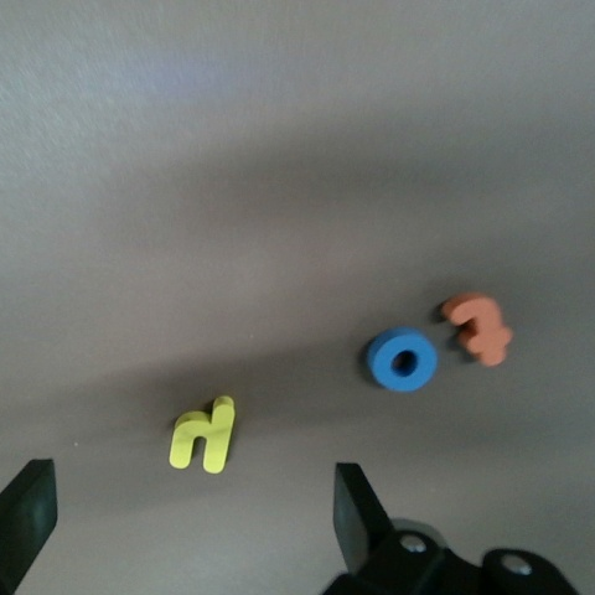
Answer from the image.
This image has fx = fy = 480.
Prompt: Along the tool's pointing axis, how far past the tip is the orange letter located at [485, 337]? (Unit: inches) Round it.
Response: 1 in.

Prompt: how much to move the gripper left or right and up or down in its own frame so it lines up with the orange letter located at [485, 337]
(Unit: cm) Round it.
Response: Right: 11 cm, then up: 4 cm.

